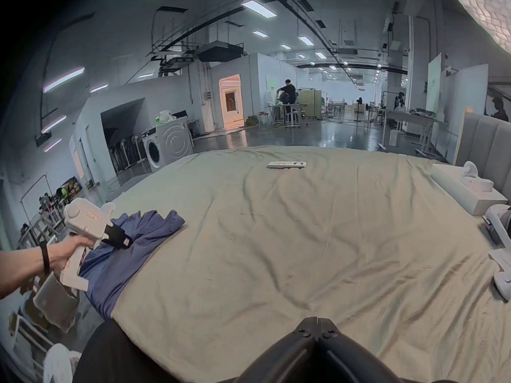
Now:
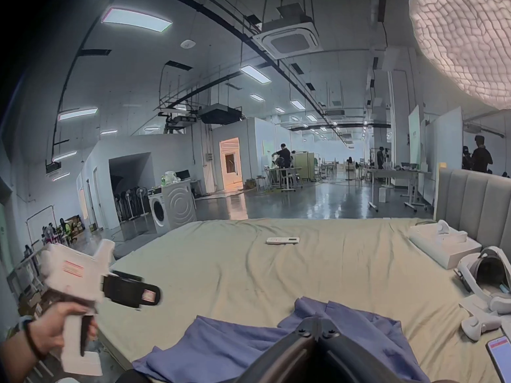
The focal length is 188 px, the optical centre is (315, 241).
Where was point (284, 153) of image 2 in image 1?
[290, 89]
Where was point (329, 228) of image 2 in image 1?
[340, 156]
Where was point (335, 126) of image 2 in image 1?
[346, 65]
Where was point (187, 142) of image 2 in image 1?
[183, 82]
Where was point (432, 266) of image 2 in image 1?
[458, 208]
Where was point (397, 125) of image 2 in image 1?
[414, 71]
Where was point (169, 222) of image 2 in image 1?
[165, 161]
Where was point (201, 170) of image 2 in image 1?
[200, 110]
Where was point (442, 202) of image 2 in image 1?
[464, 149]
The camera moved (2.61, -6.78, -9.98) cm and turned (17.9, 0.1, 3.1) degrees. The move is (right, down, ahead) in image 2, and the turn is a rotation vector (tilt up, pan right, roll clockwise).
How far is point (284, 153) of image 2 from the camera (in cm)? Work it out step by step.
Match in image 1: (290, 89)
Lens distortion: too large to triangulate
Depth by eye ≈ 620.5 cm
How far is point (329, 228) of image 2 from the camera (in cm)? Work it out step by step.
Match in image 1: (340, 156)
Lens distortion: too large to triangulate
Depth by eye ≈ 103.4 cm
